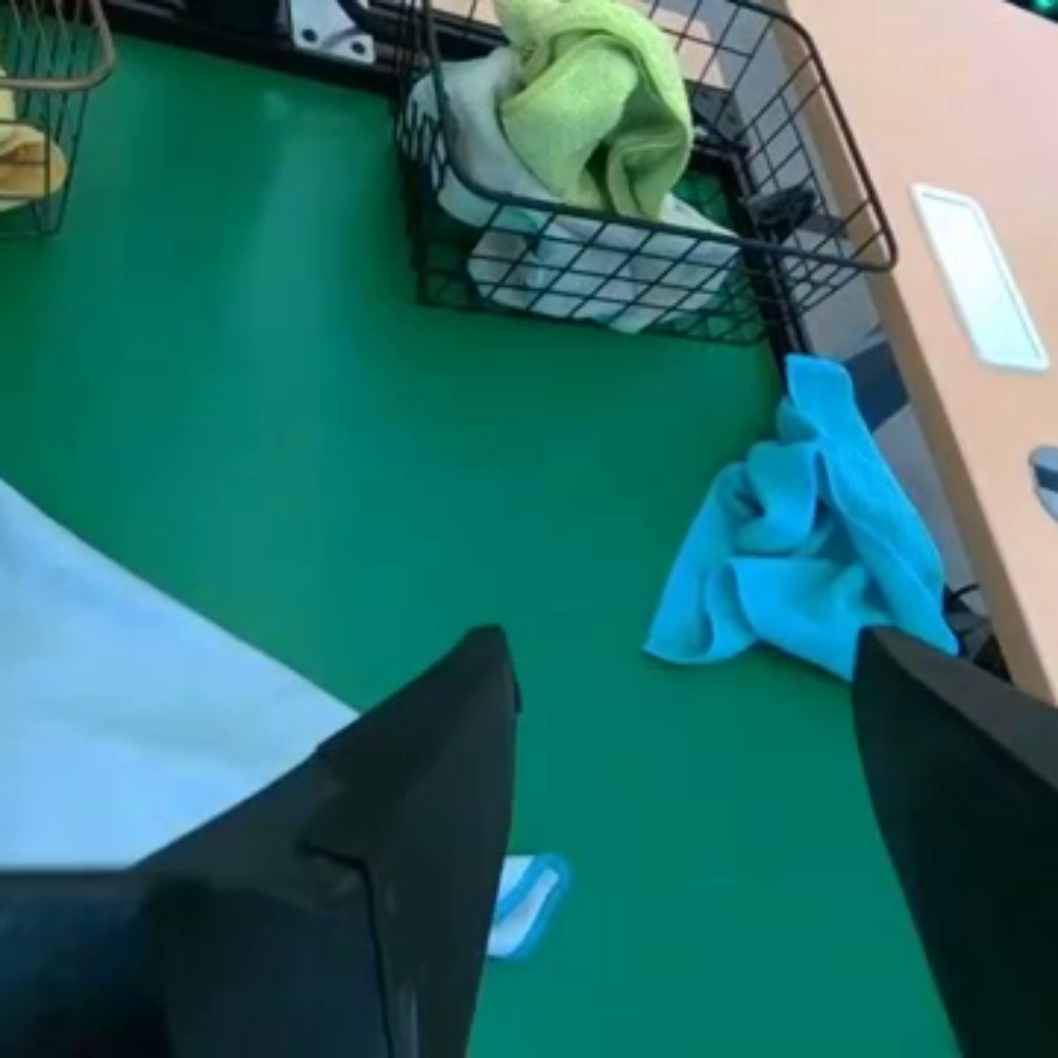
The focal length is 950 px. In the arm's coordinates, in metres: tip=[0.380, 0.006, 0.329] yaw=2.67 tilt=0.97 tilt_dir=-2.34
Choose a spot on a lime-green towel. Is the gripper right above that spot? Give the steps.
Lime-green towel: at (598, 116)
Going straight down, the gripper lands at: (277, 981)
Gap right in the picture ≈ 0.069 m
Gap up in the picture ≈ 0.377 m
Picture right, in the arm's axes = (cos(yaw), sin(yaw)) = (cos(2.67), sin(2.67)) = (-0.891, 0.454)
Picture up, in the arm's axes = (-sin(yaw), cos(yaw)) = (-0.454, -0.891)
Move = gap right × picture right + gap up × picture up = 0.069 × (-0.891, 0.454) + 0.377 × (-0.454, -0.891) = (-0.233, -0.305) m
Target = tip + move = (0.380, 0.006) + (-0.233, -0.305) = (0.147, -0.299) m
Length of the move = √((-0.233)² + (-0.305)²) = 0.384 m
Lined up (within 0.02 m)? 0.384 ≥ 0.02, so no
